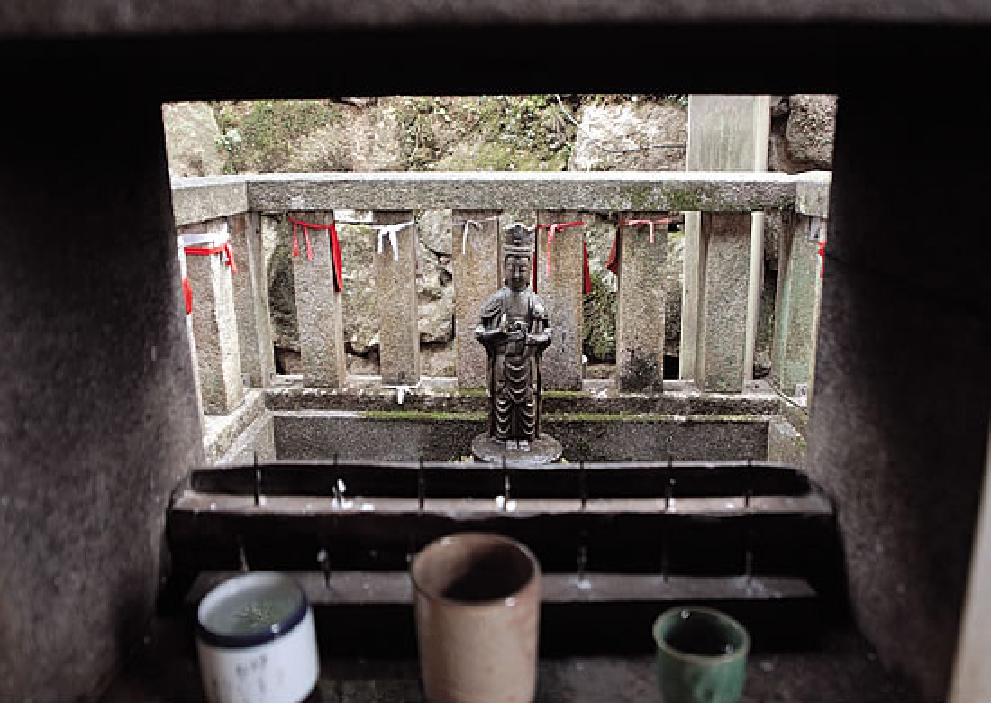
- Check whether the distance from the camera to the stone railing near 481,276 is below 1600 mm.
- no
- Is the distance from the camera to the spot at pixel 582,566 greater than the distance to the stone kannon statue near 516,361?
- no
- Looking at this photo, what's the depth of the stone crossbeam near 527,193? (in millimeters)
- 2469 mm from the camera.
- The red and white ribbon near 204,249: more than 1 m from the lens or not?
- yes
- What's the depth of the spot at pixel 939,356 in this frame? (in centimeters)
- The depth is 120.1 cm.
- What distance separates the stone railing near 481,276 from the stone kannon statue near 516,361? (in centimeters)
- I'd say 24.1 cm.
